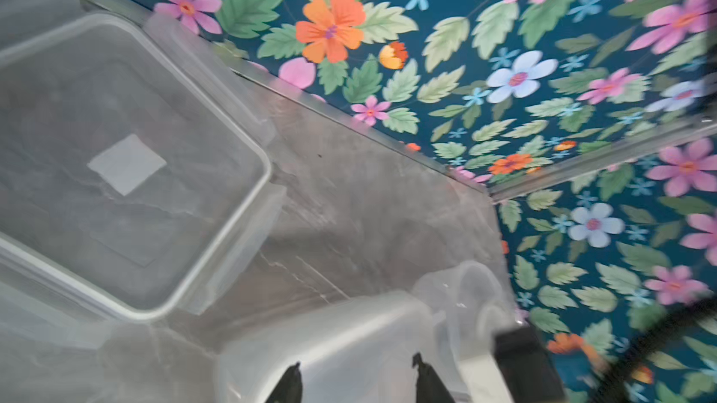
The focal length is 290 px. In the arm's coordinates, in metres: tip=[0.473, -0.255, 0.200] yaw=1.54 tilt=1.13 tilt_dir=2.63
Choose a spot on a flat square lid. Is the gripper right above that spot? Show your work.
Flat square lid: at (122, 166)
Where the gripper would land: (195, 373)
Offset right in the image ≈ -0.081 m
Offset up in the image ≈ 0.128 m
Image right, in the arm's axes = (cos(yaw), sin(yaw)) = (cos(1.54), sin(1.54)) = (0.031, 1.000)
Image up, in the arm's axes = (-sin(yaw), cos(yaw)) = (-1.000, 0.031)
Move = offset right × image right + offset up × image up = -0.081 × (0.031, 1.000) + 0.128 × (-1.000, 0.031) = (-0.131, -0.077) m
Goal = tip + move = (0.473, -0.255) + (-0.131, -0.077) = (0.342, -0.332) m
Distance to move = √((-0.131)² + (-0.077)²) = 0.152 m
Lined up (within 0.02 m)? 0.152 ≥ 0.02, so no
